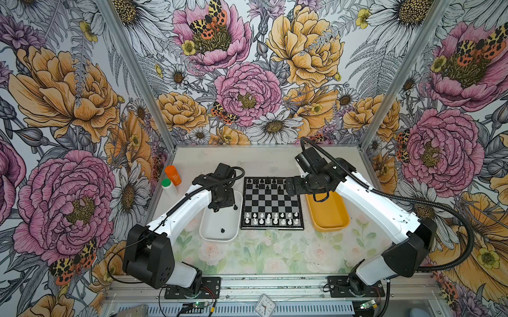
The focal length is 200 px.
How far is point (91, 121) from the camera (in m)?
0.678
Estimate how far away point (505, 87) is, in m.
0.561
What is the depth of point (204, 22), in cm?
79.8
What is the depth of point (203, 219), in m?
0.865
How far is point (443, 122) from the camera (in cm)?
74.5
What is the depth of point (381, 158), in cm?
111.7
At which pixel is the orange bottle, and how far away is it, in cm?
(172, 173), 100.2 cm
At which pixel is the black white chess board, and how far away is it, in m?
(267, 203), 0.970 m
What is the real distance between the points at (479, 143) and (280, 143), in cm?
86.0
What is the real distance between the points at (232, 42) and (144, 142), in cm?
63.1
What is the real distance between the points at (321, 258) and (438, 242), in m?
0.439
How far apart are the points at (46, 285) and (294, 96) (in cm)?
112.4
